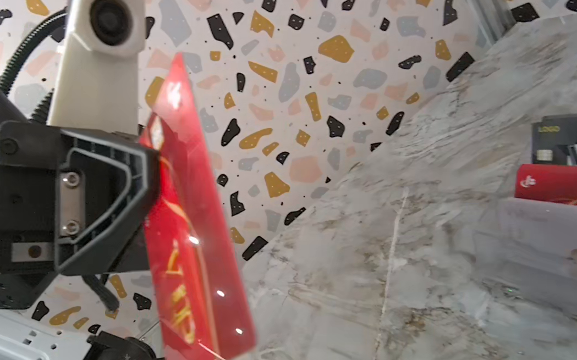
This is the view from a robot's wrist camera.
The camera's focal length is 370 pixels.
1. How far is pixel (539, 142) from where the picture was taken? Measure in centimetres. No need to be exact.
roughly 36cm
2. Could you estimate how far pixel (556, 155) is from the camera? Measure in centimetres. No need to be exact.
roughly 35cm
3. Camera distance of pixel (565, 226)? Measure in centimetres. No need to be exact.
roughly 30cm
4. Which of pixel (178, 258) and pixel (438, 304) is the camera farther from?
pixel (438, 304)
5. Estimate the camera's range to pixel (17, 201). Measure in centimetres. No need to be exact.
roughly 16cm
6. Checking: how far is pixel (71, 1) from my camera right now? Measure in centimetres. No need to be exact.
roughly 18cm
